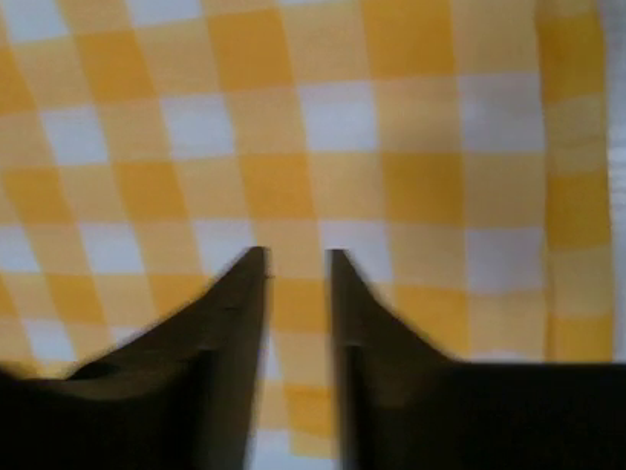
Query: From the camera, how far is the spot at (x=567, y=435)? Use m.
Result: 0.032 metres, roughly.
Query: the spot at (x=201, y=276) further from lens than the spot at (x=384, y=88)
Answer yes or no.
Result: Yes
Query: The spot at (x=459, y=310) and the spot at (x=384, y=88): distance? Use m.
Result: Roughly 0.083 metres in a straight line.
Query: Please tell me the depth of the spot at (x=459, y=310) as seen from the camera. Use m.
Result: Looks like 0.215 metres.
Query: please estimate depth for the spot at (x=54, y=58)
Use m.
Result: 0.213 metres or so.
Query: How far from the camera would you say the spot at (x=443, y=65) is? Use m.
Result: Close to 0.178 metres.
Query: From the spot at (x=443, y=65), how far is the spot at (x=567, y=435)? Use m.
Result: About 0.160 metres apart.
